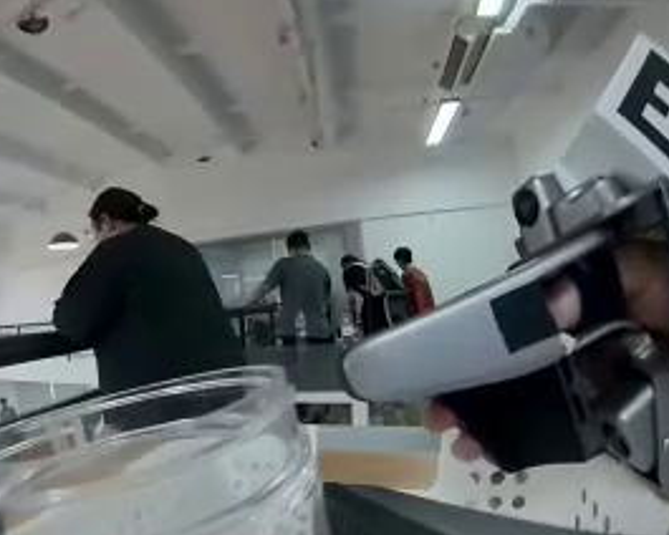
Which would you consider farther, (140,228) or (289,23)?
(289,23)

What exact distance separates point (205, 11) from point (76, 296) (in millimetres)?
3232

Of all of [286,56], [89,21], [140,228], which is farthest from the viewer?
[286,56]

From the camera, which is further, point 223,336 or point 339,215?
point 339,215

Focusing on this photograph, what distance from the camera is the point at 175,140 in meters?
5.608

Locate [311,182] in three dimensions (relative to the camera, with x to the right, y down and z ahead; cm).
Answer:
(-31.2, -131.6, 612.3)

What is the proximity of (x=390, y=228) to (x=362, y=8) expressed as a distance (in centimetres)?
333.3

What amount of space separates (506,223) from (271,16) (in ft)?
14.512

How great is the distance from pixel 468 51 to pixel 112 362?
3351 millimetres

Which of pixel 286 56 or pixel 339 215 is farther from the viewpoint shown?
pixel 339 215

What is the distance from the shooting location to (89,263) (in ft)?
3.000

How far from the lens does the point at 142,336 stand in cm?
92.4

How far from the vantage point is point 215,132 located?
5.535 m

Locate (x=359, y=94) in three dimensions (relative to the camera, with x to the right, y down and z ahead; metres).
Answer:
(0.417, -2.167, 4.955)

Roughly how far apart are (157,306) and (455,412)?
0.959 metres

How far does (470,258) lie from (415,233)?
90.2cm

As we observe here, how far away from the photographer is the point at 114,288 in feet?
2.971

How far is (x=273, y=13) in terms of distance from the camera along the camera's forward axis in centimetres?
328.6

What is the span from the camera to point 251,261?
6245mm

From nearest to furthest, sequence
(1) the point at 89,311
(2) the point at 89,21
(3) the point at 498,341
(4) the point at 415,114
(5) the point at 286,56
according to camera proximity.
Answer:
1. (3) the point at 498,341
2. (1) the point at 89,311
3. (2) the point at 89,21
4. (5) the point at 286,56
5. (4) the point at 415,114

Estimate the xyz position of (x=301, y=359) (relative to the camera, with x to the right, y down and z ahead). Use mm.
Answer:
(-145, 452, 1894)

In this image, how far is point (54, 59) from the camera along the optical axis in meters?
2.916

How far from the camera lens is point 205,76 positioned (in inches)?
158.80
